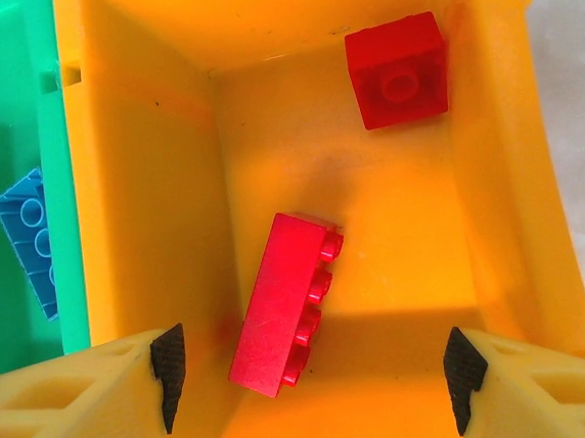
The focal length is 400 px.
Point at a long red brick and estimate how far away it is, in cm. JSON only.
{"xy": [285, 305], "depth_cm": 14.3}
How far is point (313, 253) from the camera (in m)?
0.142
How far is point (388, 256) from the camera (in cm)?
16.7
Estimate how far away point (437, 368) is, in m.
0.161
